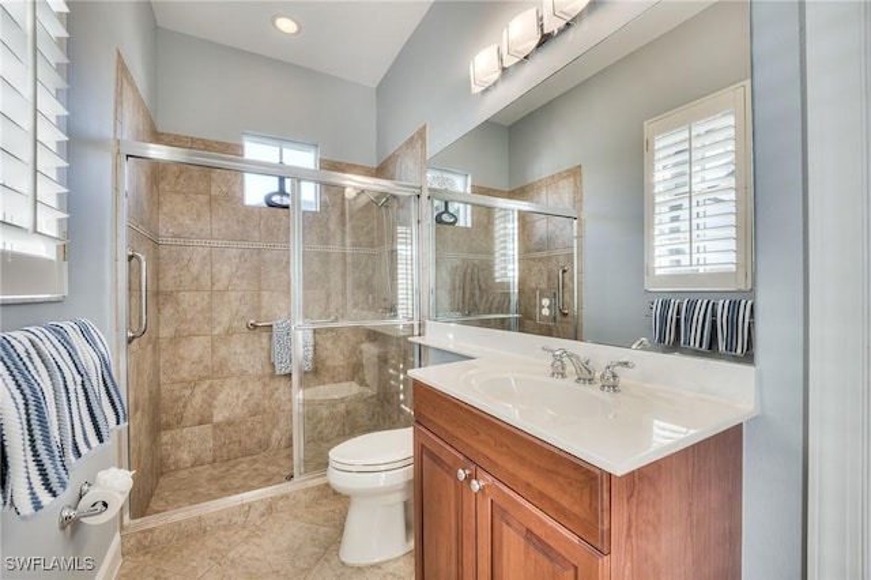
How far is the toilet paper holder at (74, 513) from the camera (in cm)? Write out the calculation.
Edges: (62, 529), (98, 500)
True size ~ 13.5 cm
Apparent size = sqrt((98 - 62)**2 + (529 - 500)**2) = 46 px
Focal length ~ 350 px
Depth = focal length * true size / apparent size = 350 * 13.5 / 46 = 102.7 cm
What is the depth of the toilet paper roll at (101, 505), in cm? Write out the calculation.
Edges: (77, 505), (123, 505)
True size ~ 13.2 cm
Apparent size = 123 - 77 = 46 px
Depth = focal length * true size / apparent size = 350 * 13.2 / 46 = 100.4 cm
